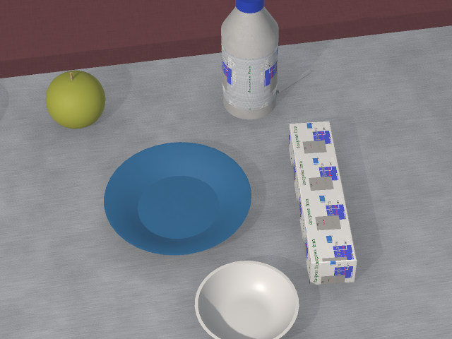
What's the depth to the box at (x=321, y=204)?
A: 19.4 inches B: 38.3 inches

B: 38.3 inches

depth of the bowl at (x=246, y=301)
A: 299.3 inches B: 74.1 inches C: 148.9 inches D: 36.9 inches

D: 36.9 inches

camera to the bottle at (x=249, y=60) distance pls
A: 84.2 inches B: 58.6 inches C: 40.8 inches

C: 40.8 inches

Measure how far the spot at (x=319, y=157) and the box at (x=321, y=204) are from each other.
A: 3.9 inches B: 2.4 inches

B: 2.4 inches

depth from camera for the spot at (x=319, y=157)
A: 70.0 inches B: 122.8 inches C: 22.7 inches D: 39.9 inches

D: 39.9 inches

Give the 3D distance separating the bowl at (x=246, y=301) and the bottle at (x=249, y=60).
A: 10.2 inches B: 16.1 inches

A: 10.2 inches

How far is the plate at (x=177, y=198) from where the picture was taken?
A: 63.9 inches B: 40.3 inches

B: 40.3 inches

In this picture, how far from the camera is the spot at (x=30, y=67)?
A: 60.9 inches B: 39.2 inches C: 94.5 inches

C: 94.5 inches

